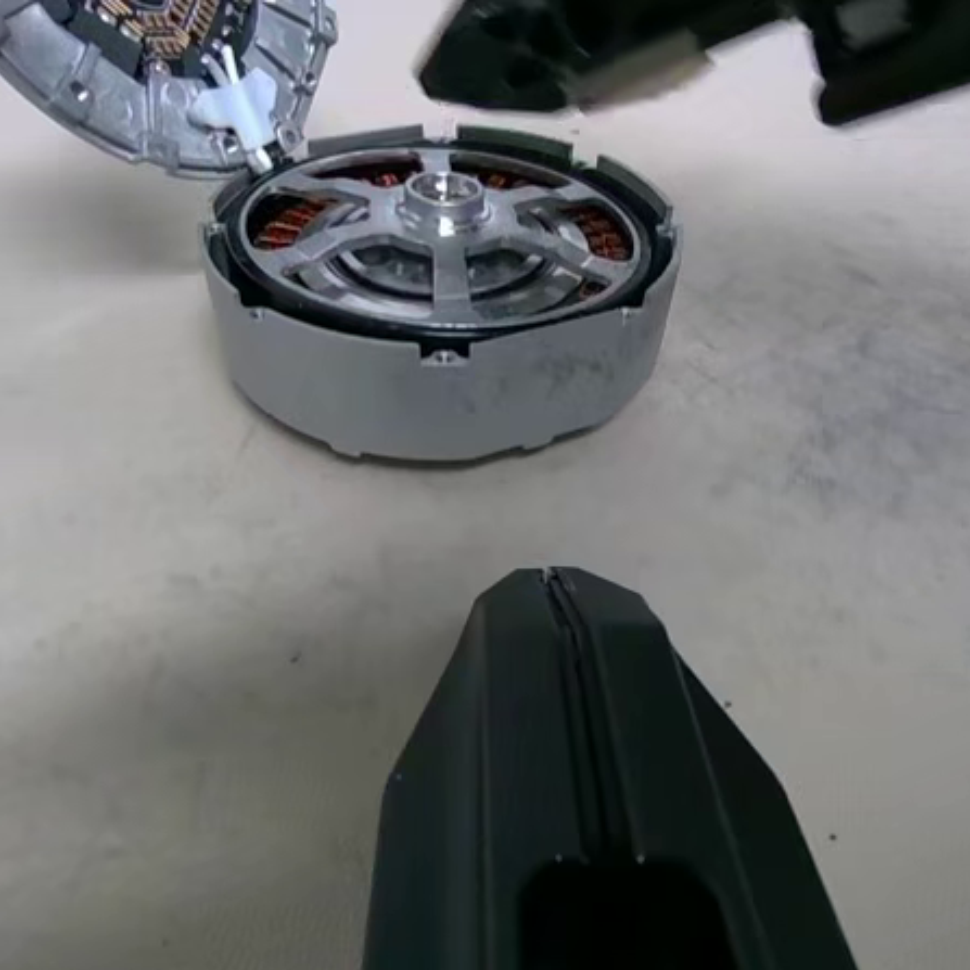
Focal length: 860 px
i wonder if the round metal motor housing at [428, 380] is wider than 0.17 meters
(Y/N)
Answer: N
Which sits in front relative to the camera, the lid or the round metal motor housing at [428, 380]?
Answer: the round metal motor housing
